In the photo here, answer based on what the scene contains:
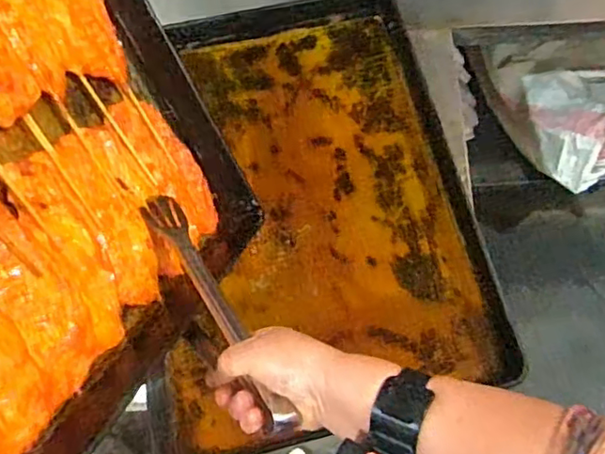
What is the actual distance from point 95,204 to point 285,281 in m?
0.272

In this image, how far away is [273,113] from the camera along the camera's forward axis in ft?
2.806

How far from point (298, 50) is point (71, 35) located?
1.243ft

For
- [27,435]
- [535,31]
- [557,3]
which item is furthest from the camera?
[535,31]

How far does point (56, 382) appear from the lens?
0.456m

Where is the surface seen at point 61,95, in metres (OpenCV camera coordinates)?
(-0.210, -0.116, 0.558)

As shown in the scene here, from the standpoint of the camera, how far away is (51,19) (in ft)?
1.867

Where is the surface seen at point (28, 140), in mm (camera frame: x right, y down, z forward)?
(-219, -70, 515)

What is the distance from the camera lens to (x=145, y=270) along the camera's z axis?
1.861 feet

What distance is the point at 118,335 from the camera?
0.523 m

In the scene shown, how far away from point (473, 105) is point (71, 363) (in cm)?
122.1

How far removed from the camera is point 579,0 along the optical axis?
100.3 centimetres

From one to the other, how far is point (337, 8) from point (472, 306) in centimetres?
49.6

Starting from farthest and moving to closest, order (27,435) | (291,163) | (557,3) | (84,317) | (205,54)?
(557,3)
(205,54)
(291,163)
(84,317)
(27,435)

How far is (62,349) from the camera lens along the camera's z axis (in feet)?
1.531

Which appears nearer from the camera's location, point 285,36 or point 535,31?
point 285,36

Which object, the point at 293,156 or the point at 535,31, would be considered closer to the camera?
the point at 293,156

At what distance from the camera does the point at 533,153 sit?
1355mm

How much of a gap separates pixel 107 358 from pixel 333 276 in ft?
1.036

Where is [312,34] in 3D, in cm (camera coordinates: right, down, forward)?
(1.6, -28.7, 90.0)

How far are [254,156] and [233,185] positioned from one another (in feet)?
0.417

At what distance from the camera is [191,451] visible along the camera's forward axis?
66.3 centimetres

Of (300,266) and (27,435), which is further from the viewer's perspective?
(300,266)
